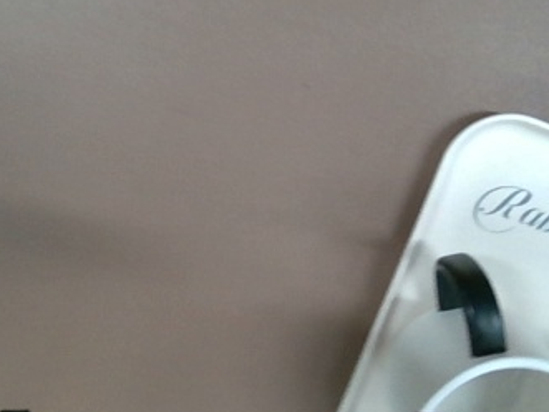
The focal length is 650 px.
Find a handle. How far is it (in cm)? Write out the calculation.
Pixel: (468, 303)
Edges: (451, 254), (485, 357)
Size in the image = sqrt((485 - 451)^2 + (357 - 254)^2) = 108 px
Real size ≈ 5.0 cm
Depth = focal length * real size / size in the image = 650 * 5.0 / 108 = 30.1 cm
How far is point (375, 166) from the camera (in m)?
0.34
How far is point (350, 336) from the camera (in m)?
0.36
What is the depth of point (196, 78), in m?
0.33
